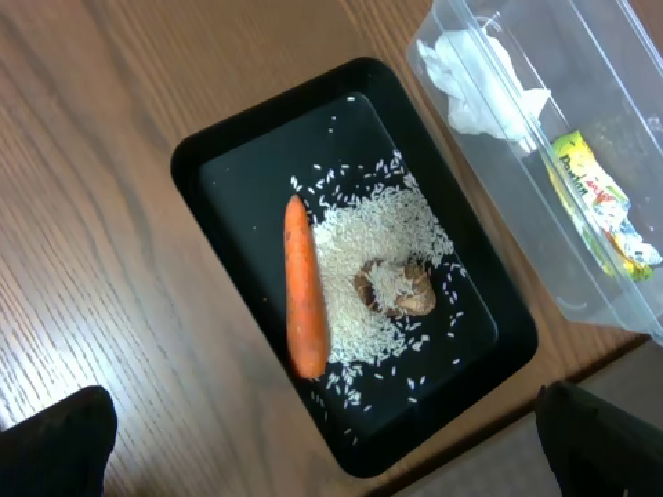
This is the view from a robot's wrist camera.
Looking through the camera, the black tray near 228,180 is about 347mm away.
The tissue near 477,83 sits 340mm from the camera.
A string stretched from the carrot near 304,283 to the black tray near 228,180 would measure 100mm.
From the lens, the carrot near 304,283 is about 332mm away.
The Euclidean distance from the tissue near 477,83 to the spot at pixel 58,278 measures 338mm.
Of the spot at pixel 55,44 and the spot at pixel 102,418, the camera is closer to the spot at pixel 102,418.
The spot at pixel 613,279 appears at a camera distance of 318mm.
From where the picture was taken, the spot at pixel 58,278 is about 314mm away.
